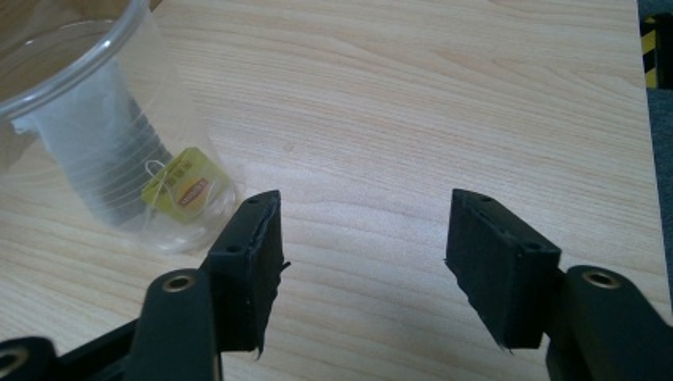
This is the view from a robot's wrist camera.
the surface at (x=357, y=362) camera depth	4.8 inches.
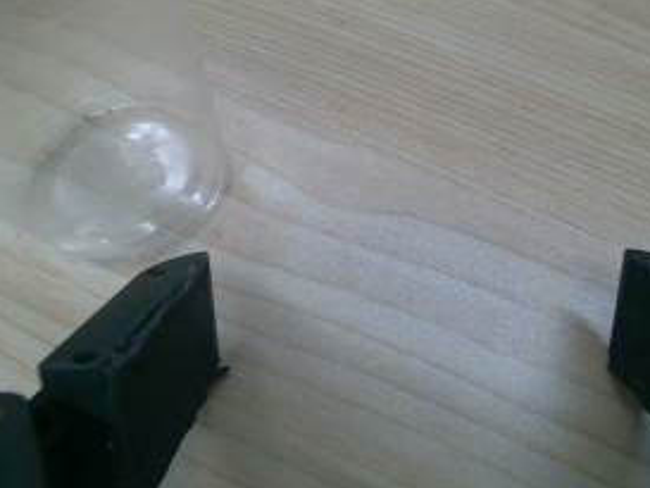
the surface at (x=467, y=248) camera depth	4.4 inches.
